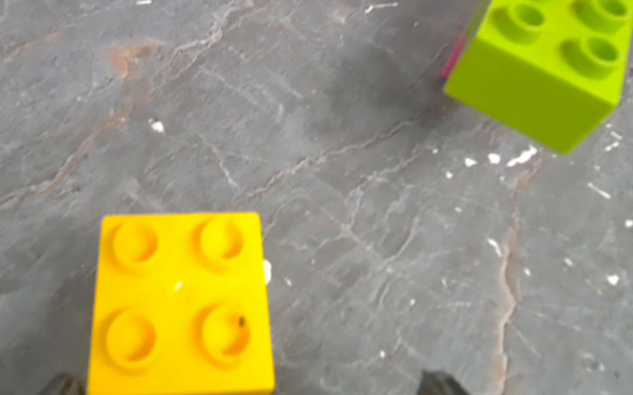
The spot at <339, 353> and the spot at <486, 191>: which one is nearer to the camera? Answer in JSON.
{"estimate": "spot at <339, 353>"}
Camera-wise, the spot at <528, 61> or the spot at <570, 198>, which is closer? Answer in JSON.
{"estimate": "spot at <528, 61>"}
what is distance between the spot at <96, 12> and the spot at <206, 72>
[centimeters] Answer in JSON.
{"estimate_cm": 4.6}
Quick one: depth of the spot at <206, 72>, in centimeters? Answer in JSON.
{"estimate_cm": 17.0}
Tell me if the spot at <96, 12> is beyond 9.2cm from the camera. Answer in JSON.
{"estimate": true}
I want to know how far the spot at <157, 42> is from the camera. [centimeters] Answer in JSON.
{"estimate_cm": 17.1}
